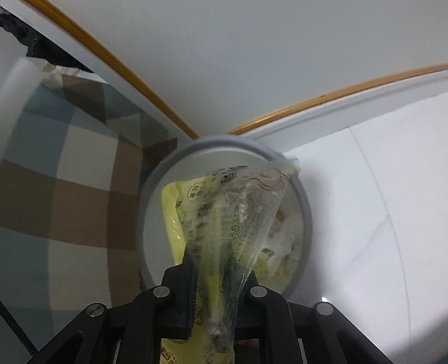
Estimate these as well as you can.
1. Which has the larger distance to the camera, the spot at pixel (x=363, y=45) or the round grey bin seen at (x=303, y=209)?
the spot at pixel (x=363, y=45)
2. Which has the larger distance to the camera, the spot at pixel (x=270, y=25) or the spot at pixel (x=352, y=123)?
the spot at pixel (x=352, y=123)
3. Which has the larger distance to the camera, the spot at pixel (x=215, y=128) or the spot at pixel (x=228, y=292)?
the spot at pixel (x=215, y=128)
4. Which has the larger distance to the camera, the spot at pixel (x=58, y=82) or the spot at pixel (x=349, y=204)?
the spot at pixel (x=349, y=204)
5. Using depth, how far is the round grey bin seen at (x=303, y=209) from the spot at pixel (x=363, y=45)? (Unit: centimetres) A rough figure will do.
24cm
